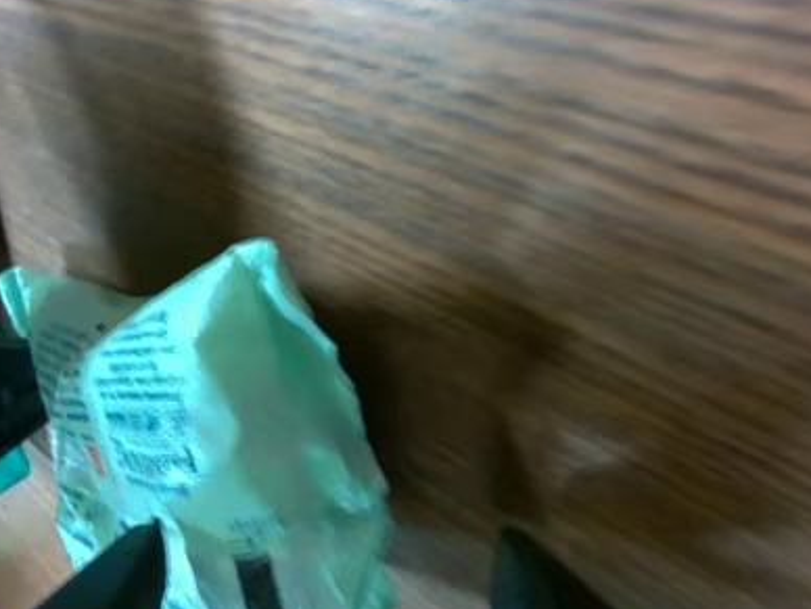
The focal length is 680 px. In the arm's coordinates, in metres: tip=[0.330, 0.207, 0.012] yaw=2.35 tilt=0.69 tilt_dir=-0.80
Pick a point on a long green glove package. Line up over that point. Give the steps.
Long green glove package: pixel (197, 388)
Going straight down, the gripper lands at: (357, 532)
Gap right in the image ≈ -0.023 m
Gap up in the image ≈ 0.020 m
Image right, in the arm's axes = (cos(yaw), sin(yaw)) = (cos(2.35), sin(2.35)) = (-0.703, 0.711)
Image up, in the arm's axes = (-sin(yaw), cos(yaw)) = (-0.711, -0.703)
Move = gap right × image right + gap up × image up = -0.023 × (-0.703, 0.711) + 0.020 × (-0.711, -0.703) = (0.002, -0.030) m
New position = tip + move = (0.330, 0.207) + (0.002, -0.030) = (0.332, 0.177) m
Length of the move = √(0.002² + (-0.030)²) = 0.030 m
Lined up already (within 0.02 m)? 0.030 ≥ 0.02, so no
